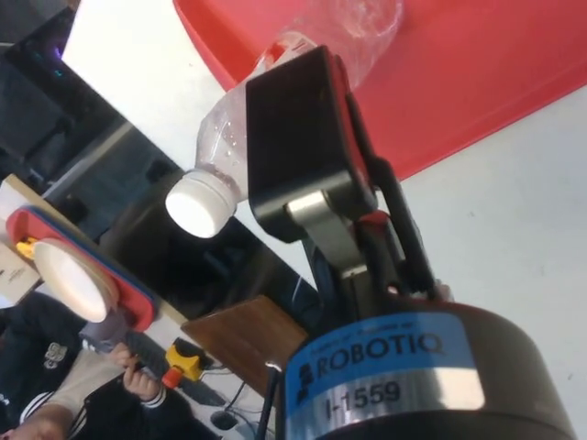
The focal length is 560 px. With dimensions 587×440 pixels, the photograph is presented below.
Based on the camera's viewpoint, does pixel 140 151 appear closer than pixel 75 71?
No

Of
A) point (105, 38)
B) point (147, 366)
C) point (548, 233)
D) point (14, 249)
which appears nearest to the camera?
point (548, 233)

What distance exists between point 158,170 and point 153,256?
659 mm

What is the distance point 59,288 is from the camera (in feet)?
4.304

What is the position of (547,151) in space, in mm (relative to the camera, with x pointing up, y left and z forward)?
(59, -189, 423)

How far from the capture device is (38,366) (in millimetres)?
1700

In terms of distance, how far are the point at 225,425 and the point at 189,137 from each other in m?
1.208

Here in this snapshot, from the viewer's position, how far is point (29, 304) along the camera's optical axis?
1.573m

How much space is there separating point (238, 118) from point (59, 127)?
1.269 m

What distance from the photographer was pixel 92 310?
1.276m

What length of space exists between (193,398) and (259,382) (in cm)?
44.1

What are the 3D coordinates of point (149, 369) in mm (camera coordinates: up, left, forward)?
(-401, 418, 1602)

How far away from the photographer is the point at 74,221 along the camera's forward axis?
9.503 ft

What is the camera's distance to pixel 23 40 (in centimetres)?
132.8

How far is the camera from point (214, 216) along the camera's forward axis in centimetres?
28.0

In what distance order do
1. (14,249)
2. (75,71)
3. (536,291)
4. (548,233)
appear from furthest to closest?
(14,249)
(75,71)
(536,291)
(548,233)

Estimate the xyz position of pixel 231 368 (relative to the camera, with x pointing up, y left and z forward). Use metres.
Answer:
(-0.313, 0.143, 1.253)

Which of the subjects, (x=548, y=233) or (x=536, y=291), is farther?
(x=536, y=291)

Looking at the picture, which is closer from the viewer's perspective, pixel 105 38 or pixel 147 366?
pixel 105 38

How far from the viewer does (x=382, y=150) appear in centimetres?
50.1

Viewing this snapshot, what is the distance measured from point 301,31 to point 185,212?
131 mm

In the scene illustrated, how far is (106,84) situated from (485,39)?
0.429 m

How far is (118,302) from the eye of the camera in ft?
4.240
